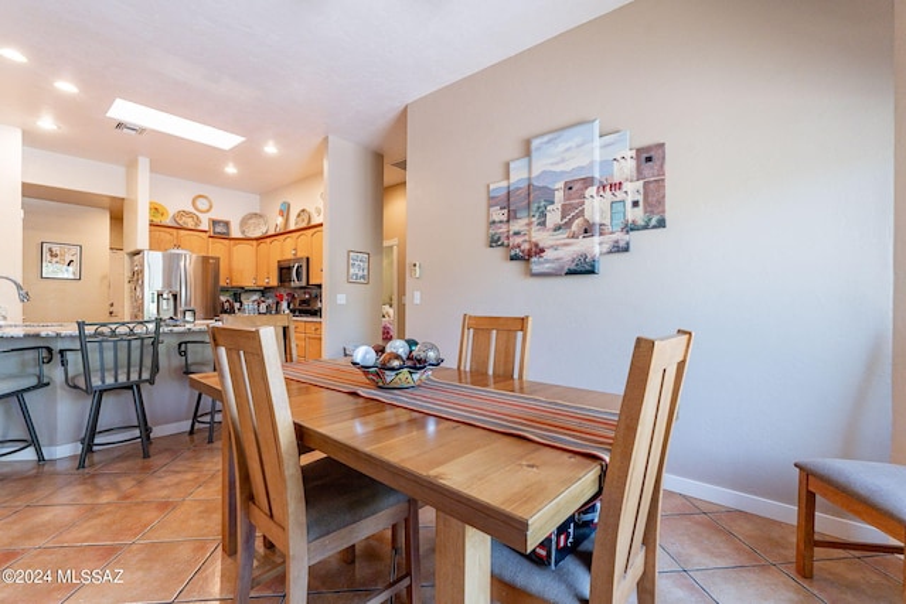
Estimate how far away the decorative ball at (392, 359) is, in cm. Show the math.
Endpoints: (378, 362), (405, 362)
Physical span ≈ 10.2 cm
Span in the image = 405 − 378 = 27 px
Focal length ≈ 390 px
Depth = focal length × physical span ÷ span in the image = 390 × 10.2 ÷ 27 = 147.3 cm
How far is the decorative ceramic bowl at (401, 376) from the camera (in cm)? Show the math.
Endpoints: (356, 367), (437, 366)
Physical span ≈ 30.5 cm
Span in the image = √((437 − 356)² + (367 − 366)²) = 81 px
Depth = focal length × physical span ÷ span in the image = 390 × 30.5 ÷ 81 = 146.9 cm
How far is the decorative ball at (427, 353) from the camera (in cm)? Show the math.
Endpoints: (412, 353), (440, 353)
Physical span ≈ 11.1 cm
Span in the image = 440 − 412 = 28 px
Depth = focal length × physical span ÷ span in the image = 390 × 11.1 ÷ 28 = 154.6 cm
